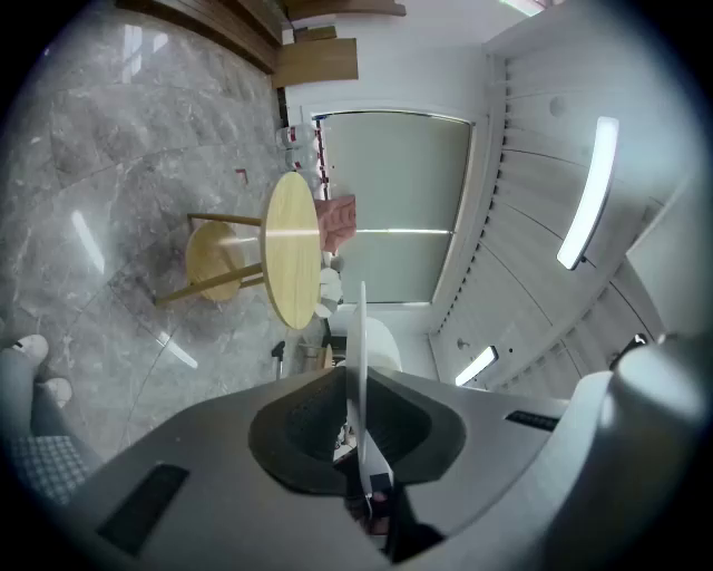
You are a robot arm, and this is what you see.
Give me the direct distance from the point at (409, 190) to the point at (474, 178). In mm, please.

approx 967 millimeters

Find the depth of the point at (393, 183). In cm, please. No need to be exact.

I'd say 209 centimeters.

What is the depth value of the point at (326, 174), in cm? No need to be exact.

Maybe 201 centimeters.

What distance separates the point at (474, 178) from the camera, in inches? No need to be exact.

Around 72 inches.

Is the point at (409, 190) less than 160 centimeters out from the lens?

no

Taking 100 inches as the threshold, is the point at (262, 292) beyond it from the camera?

no

